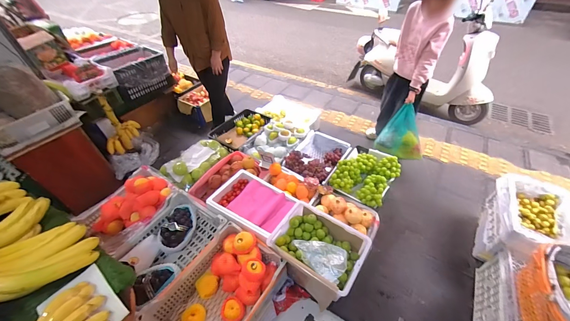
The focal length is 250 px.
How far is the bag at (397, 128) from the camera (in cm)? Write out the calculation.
Edges: (406, 103), (406, 159)
True size ≈ 40.3 cm
Apparent size = 159 - 103 = 56 px
Depth = focal length · true size / apparent size = 250 · 40.3 / 56 = 179.9 cm
